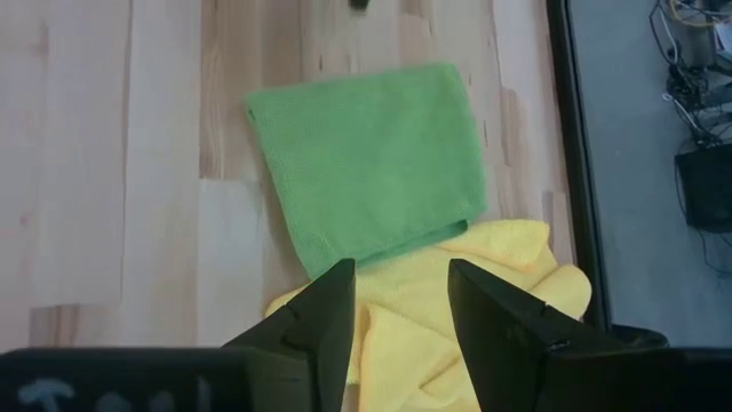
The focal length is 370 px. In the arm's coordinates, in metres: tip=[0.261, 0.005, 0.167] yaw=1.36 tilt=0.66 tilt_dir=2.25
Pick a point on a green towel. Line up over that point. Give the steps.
Green towel: pixel (370, 142)
Where the gripper would land: (272, 265)
Error right in the image ≈ 0.081 m
Error up in the image ≈ 0.105 m
Image right, in the arm's axes = (cos(yaw), sin(yaw)) = (cos(1.36), sin(1.36)) = (0.209, 0.978)
Image up, in the arm's axes = (-sin(yaw), cos(yaw)) = (-0.978, 0.209)
Move = error right × image right + error up × image up = 0.081 × (0.209, 0.978) + 0.105 × (-0.978, 0.209) = (-0.086, 0.101) m
New position = tip + move = (0.261, 0.005) + (-0.086, 0.101) = (0.175, 0.106) m
Distance to move = √((-0.086)² + 0.101²) = 0.133 m
Lined up before moving (within 0.02 m)? 0.133 ≥ 0.02, so no
